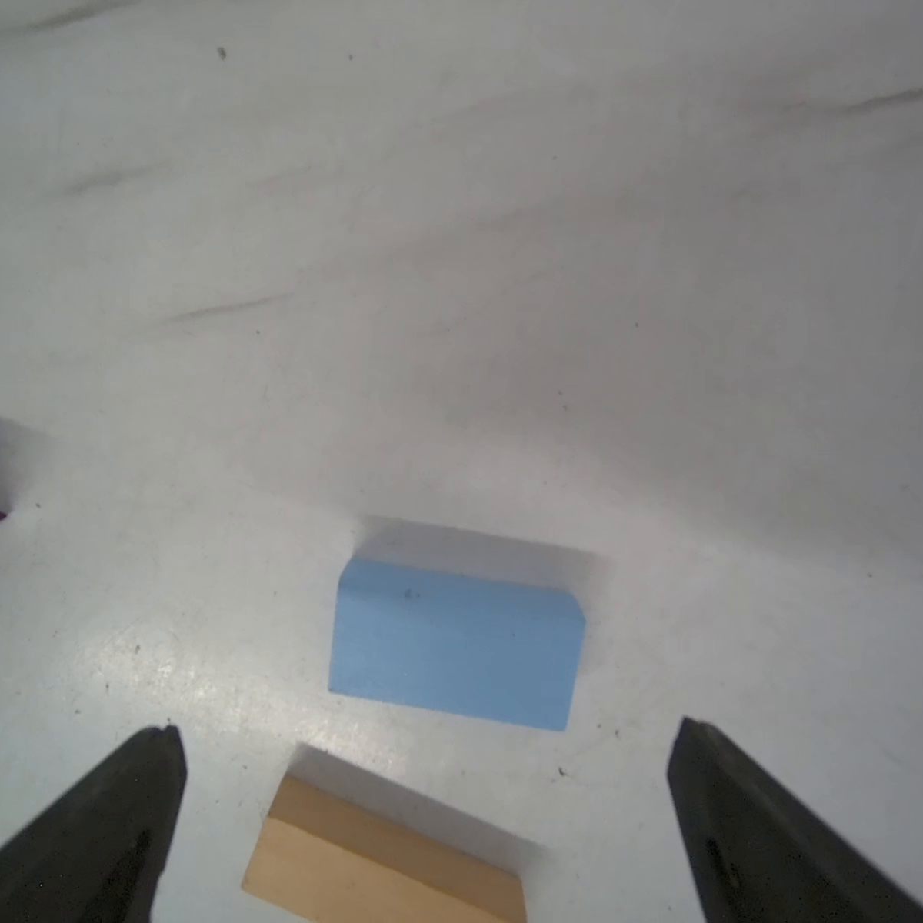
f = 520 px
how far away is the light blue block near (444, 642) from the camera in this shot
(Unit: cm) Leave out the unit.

12.5

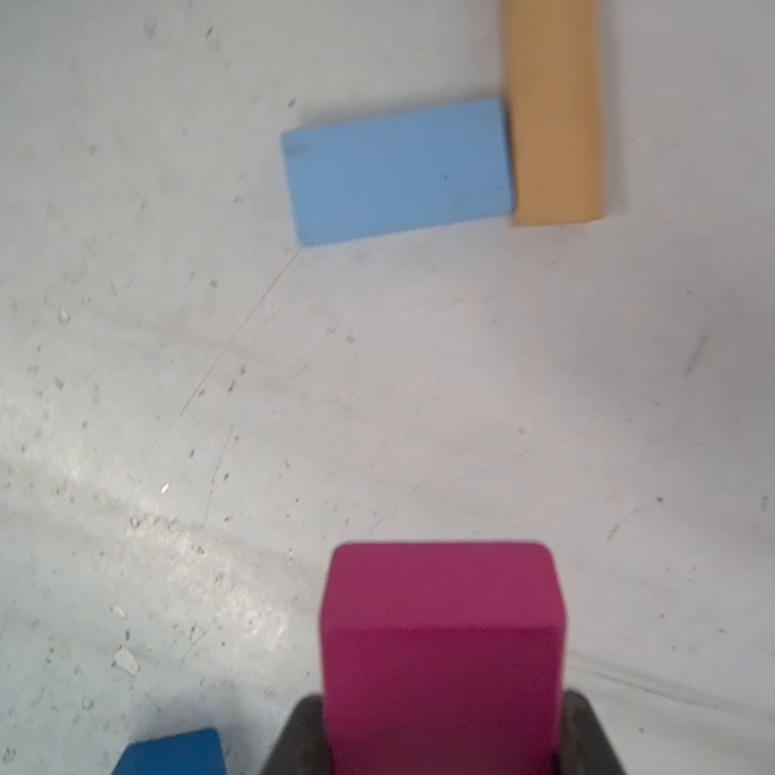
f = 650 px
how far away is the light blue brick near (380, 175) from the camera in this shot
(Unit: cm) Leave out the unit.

17.0

